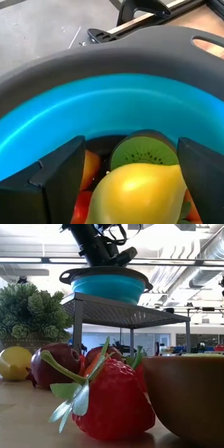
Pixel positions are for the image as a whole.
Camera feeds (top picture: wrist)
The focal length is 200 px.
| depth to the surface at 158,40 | 11.1 cm. |
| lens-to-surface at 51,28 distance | 150.9 cm. |
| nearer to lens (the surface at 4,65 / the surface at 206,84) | The surface at 206,84. |
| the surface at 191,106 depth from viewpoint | 12.1 cm. |
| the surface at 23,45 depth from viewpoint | 141.7 cm. |
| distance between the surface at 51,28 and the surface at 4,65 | 44.5 cm. |
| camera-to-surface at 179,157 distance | 10.1 cm. |
